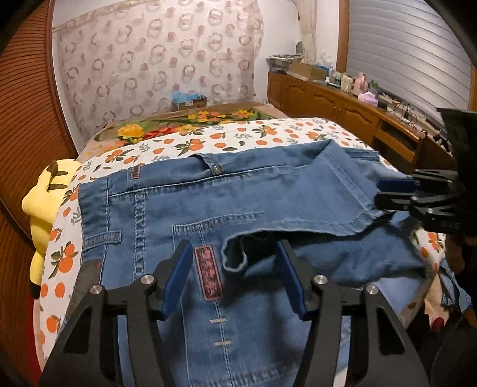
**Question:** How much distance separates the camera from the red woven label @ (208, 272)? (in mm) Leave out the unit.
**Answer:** 138

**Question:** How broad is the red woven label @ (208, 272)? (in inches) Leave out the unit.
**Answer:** 0.6

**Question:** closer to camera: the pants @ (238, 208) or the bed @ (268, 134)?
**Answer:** pants

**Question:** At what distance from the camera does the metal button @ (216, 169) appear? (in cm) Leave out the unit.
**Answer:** 20.8

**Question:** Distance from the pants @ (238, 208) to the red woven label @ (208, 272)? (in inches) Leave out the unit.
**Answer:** 2.8

